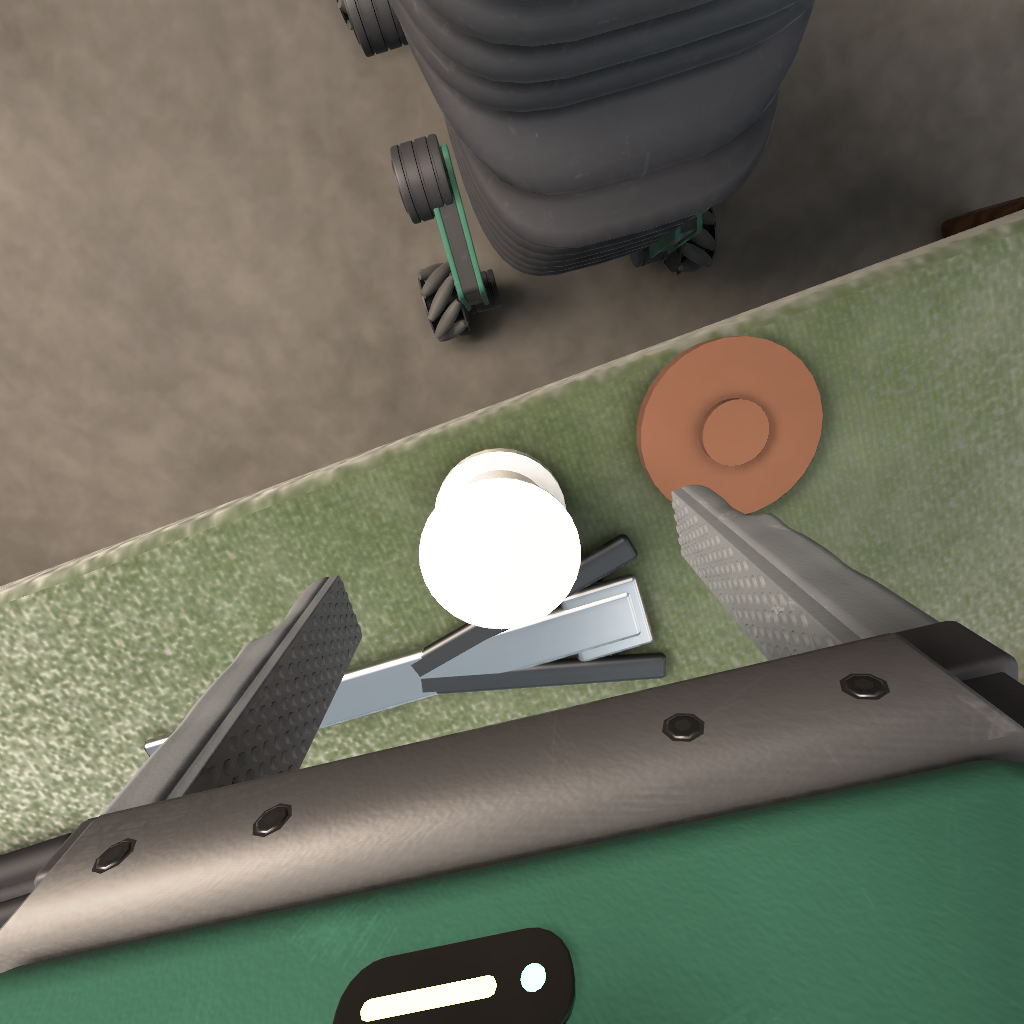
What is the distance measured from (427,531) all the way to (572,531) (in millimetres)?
67

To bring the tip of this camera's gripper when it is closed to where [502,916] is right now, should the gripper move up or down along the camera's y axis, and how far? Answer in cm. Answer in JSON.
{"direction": "down", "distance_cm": 1.7}

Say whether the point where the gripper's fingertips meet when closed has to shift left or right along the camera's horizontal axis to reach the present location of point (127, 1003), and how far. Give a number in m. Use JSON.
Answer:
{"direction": "left", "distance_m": 0.034}

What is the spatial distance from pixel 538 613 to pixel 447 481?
9.3cm

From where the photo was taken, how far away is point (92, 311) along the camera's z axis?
3.224 ft

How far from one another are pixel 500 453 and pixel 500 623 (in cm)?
9.5

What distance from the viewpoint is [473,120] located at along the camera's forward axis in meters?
0.38

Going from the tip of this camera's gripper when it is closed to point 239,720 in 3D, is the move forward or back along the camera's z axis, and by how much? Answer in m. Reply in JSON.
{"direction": "back", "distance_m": 0.070}

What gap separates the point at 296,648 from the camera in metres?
0.14

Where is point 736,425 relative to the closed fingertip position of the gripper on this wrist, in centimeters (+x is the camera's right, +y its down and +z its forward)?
(12.1, -6.4, 11.5)

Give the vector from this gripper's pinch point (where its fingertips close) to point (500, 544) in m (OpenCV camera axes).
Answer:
(-0.005, -0.003, 0.075)

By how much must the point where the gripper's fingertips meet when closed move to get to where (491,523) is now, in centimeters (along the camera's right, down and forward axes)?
(-0.9, -1.3, 7.2)

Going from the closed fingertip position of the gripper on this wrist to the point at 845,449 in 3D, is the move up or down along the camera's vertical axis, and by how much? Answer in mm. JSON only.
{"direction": "up", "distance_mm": 54}

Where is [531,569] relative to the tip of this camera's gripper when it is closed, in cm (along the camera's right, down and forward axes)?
(0.9, 0.9, 7.9)

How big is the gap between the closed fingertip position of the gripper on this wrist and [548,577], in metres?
0.08

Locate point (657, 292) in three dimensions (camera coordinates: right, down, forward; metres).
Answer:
(0.258, -0.390, 0.990)

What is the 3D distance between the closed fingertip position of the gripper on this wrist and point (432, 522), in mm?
81

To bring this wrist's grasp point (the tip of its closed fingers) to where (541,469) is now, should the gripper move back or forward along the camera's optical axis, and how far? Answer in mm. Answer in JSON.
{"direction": "forward", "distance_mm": 127}

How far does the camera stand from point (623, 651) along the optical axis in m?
0.36

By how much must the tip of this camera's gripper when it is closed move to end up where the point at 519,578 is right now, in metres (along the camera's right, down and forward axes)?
(0.004, 0.014, 0.080)
